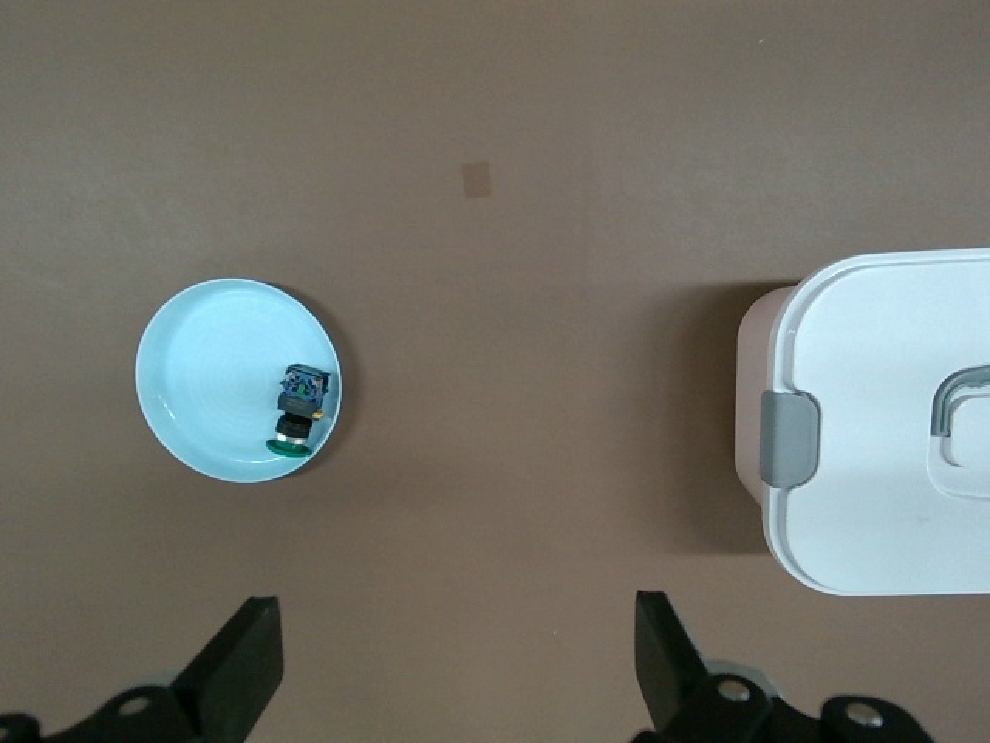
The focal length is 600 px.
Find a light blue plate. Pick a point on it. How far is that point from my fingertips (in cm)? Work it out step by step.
Where the fingertips would meet: pixel (462, 604), depth ≈ 16.4 cm
Light blue plate: pixel (218, 347), depth ≈ 54.6 cm
Ahead = object depth - fingertip depth = 54.6 - 16.4 = 38.2 cm
Right of the fingertips ≈ -24.7 cm
Down from the fingertips ≈ -9.0 cm
Total distance = √(ahead² + right² + down²) = √(38.2² + (-24.7)² + (-9.0)²) = 46.4 cm
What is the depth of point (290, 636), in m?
0.593
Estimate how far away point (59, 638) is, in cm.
59.7
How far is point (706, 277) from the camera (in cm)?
53.1
